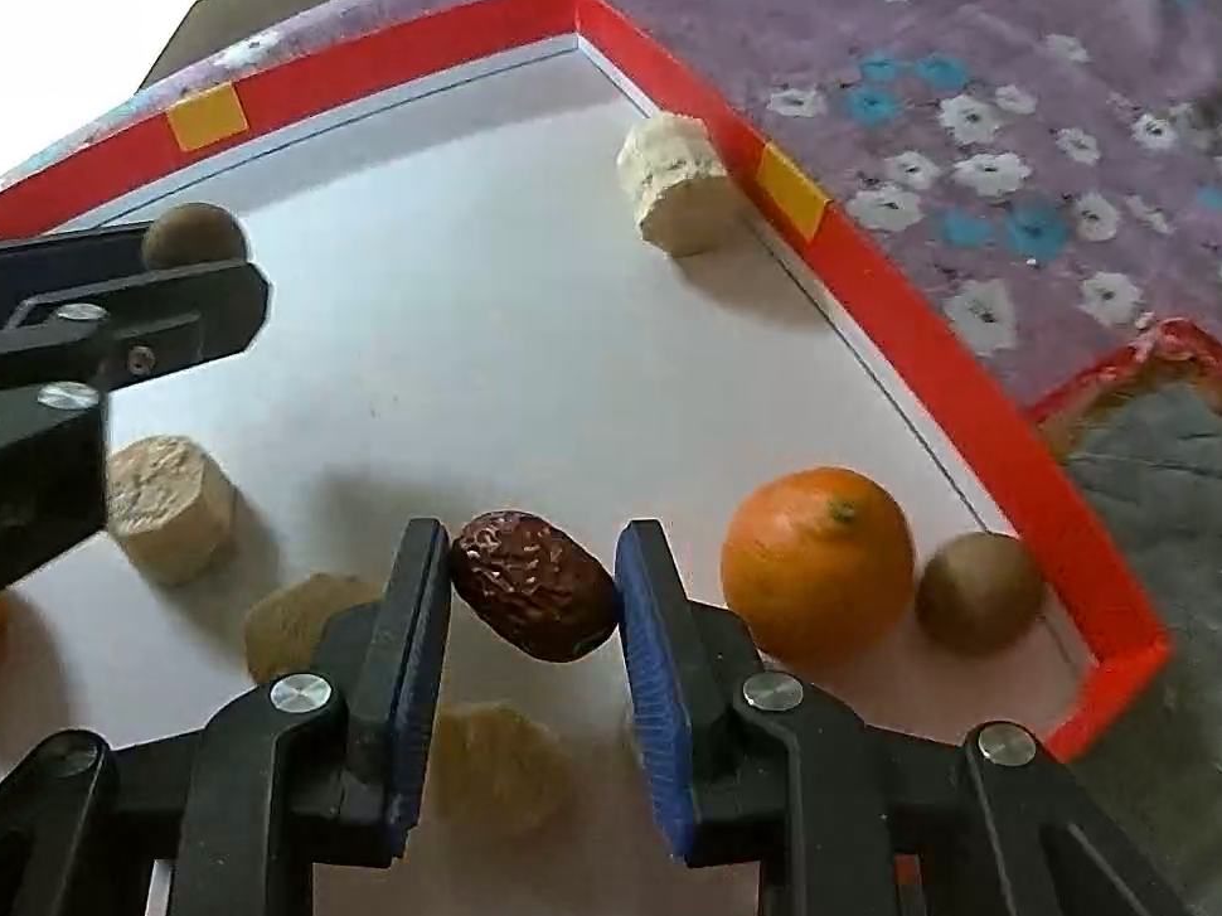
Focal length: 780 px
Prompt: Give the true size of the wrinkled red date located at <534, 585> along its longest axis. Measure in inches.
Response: roughly 1.1 in

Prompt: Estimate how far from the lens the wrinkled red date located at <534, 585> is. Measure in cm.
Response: roughly 11.1 cm

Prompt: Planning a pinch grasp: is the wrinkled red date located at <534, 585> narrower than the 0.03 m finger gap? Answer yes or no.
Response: yes

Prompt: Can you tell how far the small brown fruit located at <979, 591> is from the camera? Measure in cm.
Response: roughly 11.3 cm

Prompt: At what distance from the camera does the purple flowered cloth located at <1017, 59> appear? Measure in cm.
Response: roughly 23.9 cm

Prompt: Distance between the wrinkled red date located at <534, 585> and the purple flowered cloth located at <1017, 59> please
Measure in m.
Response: roughly 0.271 m

